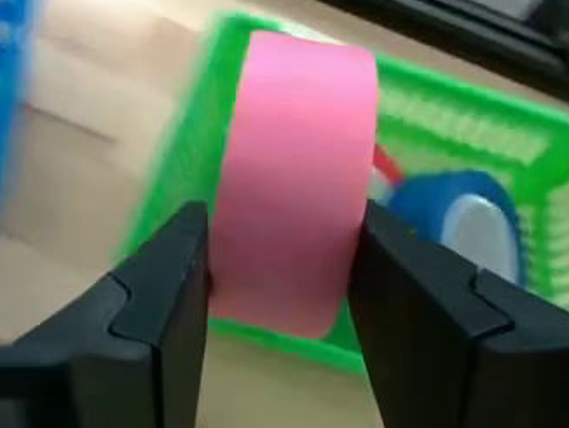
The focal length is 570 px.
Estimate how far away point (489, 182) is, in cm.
20.6
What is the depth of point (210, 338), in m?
0.21
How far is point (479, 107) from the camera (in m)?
0.22
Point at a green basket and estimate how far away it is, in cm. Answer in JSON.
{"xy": [568, 200], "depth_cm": 22.3}
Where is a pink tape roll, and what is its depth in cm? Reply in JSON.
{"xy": [287, 172], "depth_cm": 9.3}
